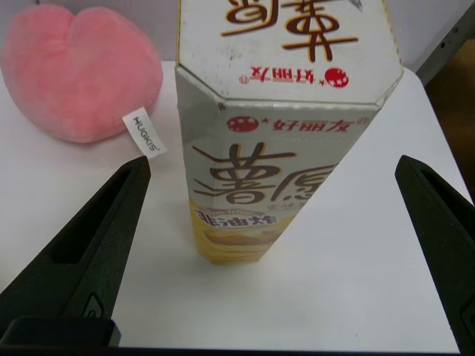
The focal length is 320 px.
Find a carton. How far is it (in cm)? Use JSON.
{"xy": [270, 113], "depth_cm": 7.7}
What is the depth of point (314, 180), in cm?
11.7
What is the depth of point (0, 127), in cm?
29.9
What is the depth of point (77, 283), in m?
0.068
